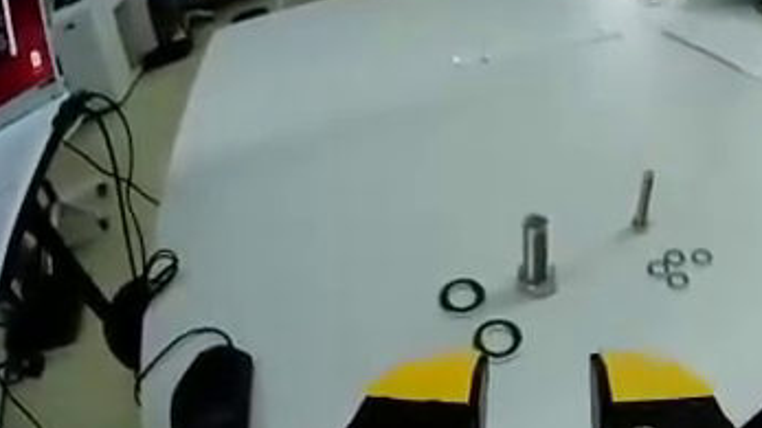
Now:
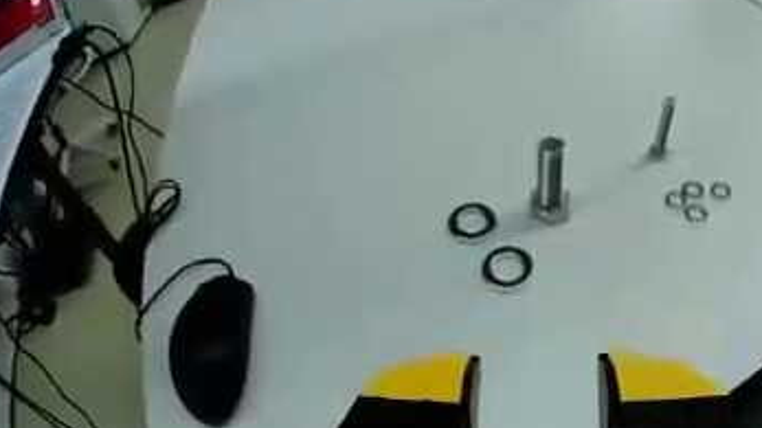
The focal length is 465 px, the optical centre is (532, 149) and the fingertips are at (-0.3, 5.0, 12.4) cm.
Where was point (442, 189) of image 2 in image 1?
[430, 265]
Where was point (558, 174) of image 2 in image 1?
[543, 249]
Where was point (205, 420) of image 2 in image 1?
out of view
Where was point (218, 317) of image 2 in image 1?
[217, 384]
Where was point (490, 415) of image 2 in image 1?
out of view
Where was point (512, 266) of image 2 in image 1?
[503, 338]
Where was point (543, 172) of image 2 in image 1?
[528, 248]
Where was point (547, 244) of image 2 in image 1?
[536, 316]
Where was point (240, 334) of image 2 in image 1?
[240, 402]
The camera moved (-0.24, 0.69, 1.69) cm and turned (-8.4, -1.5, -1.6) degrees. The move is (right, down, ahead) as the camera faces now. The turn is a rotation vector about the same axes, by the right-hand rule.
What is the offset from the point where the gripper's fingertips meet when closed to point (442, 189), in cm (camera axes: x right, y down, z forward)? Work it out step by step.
Same point in image 1: (430, 265)
Lens distortion: small
With the camera's turn undone = (430, 265) rotated by (8.4, 1.5, 1.6) degrees = (443, 192)
Disparity in y = 192 - 189 = 3 px, too small to triangulate
Depth by eye ≈ 36.9 cm
Right of the camera = (x - centre x) × depth / focal length = (442 - 532) × 36.9 / 465 = -7.1 cm
Down from the camera = (y - centre y) × depth / focal length = (189 - 149) × 36.9 / 465 = 3.2 cm
Offset = (right, down, depth) - fingertips = (-7.1, 3.2, 36.9) - (-0.3, 5.0, 12.4) = (-6.8, -1.8, 24.5) cm
Between the fingers? no
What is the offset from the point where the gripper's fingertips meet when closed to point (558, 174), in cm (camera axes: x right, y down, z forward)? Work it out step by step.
Same point in image 1: (543, 249)
Lens distortion: small
With the camera's turn undone = (543, 249) rotated by (8.4, 1.5, 1.6) degrees = (553, 180)
Disparity in y = 180 - 174 = 6 px, too small to triangulate
Depth by eye ≈ 31.8 cm
Right of the camera = (x - centre x) × depth / focal length = (558 - 532) × 31.8 / 465 = 1.8 cm
Down from the camera = (y - centre y) × depth / focal length = (174 - 149) × 31.8 / 465 = 1.7 cm
Offset = (right, down, depth) - fingertips = (1.8, 1.7, 31.8) - (-0.3, 5.0, 12.4) = (2.1, -3.3, 19.4) cm
Between the fingers? no
